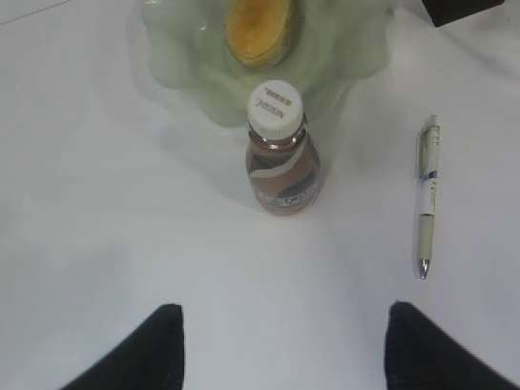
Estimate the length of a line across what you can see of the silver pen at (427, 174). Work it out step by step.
Real span ≈ 14.9 cm
Opposite edges: (421, 277), (431, 117)
Apparent span = √((431 - 421)² + (277 - 117)²) = 160 px
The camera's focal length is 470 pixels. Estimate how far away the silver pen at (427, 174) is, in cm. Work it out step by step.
Distance from the camera = focal length × real span / apparent span = 470 × 14.9 / 160 = 43.8 cm
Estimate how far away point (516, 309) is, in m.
0.386
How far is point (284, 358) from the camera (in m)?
0.387
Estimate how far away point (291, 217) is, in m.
0.416
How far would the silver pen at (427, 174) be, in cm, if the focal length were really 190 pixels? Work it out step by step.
Distance from the camera = focal length × real span / apparent span = 190 × 14.9 / 160 = 17.7 cm
